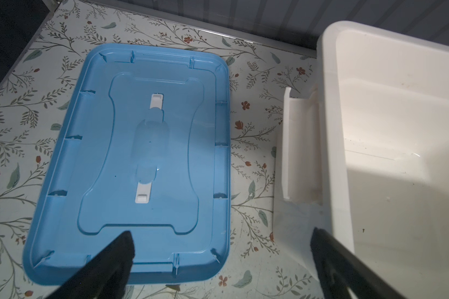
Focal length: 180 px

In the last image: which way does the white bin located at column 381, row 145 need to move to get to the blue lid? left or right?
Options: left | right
left

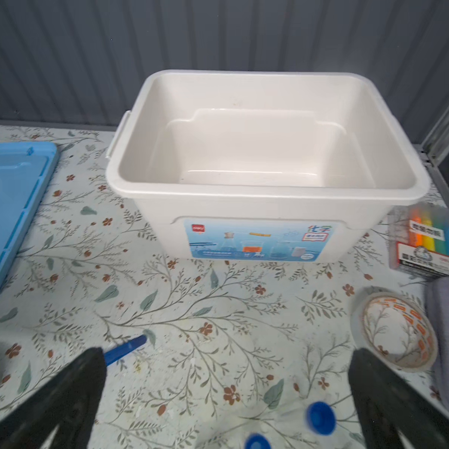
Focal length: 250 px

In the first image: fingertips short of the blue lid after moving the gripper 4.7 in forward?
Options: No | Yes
Yes

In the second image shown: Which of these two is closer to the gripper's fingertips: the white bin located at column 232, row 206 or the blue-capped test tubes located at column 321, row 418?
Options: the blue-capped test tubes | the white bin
the white bin

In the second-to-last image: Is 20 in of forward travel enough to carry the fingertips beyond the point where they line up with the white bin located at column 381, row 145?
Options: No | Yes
Yes

